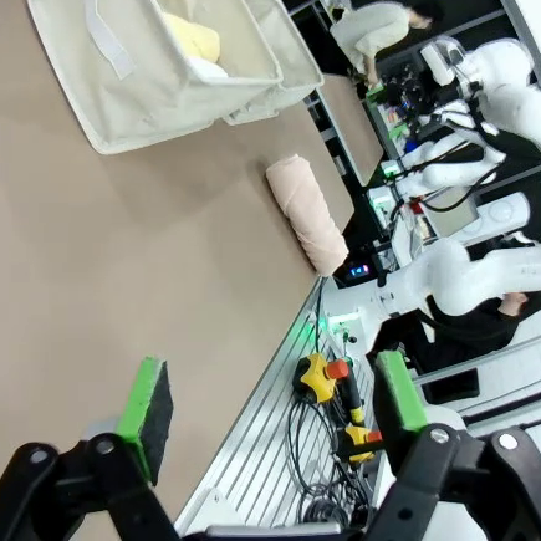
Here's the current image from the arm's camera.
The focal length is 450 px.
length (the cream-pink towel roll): 21.4 cm
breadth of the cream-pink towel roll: 6.9 cm
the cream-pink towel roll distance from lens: 74.4 cm
